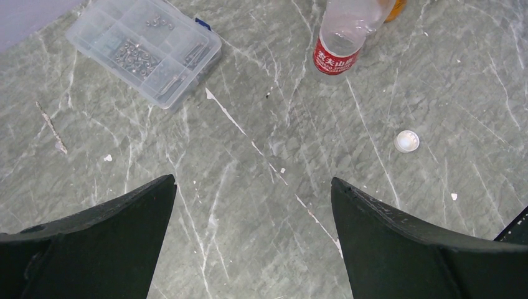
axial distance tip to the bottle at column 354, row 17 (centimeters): 21.6
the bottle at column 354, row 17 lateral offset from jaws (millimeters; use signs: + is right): 103
